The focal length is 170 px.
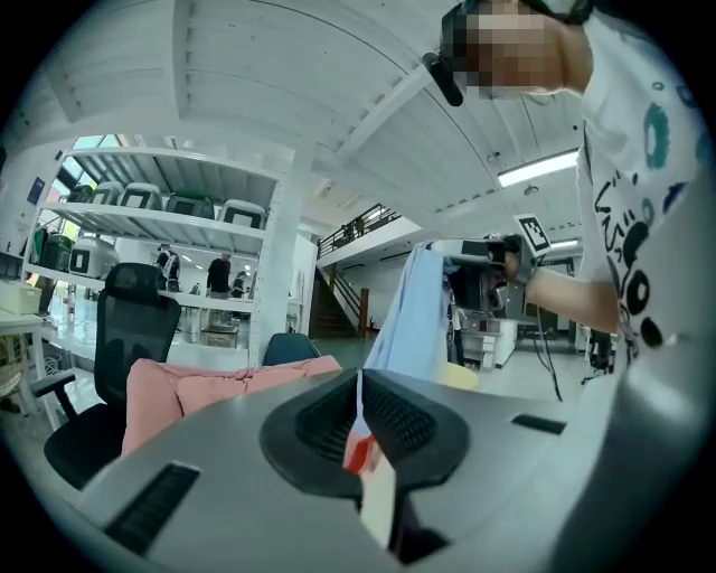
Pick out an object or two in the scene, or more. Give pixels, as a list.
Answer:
- garment [408, 319]

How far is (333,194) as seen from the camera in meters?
6.91

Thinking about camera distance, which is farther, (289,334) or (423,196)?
(423,196)

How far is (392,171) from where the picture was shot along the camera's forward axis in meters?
2.03

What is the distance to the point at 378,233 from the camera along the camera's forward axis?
4.14 m

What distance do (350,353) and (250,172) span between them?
105.86 inches

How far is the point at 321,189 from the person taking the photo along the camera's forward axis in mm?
6674

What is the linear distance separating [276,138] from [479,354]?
4.68 m

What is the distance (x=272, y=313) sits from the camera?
51.24 inches

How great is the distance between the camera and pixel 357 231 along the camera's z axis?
5.34 metres

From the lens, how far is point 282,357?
1.09 meters

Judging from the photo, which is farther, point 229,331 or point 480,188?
point 480,188

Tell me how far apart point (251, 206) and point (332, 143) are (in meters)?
1.40

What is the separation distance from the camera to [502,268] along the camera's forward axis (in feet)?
0.63

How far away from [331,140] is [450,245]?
218.4cm

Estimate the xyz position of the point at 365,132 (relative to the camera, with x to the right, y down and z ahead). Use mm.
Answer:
(72, -1539, 1326)

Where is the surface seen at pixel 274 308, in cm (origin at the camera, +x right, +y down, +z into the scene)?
(-69.3, 17.2, 131.7)

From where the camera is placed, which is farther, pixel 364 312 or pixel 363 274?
pixel 363 274
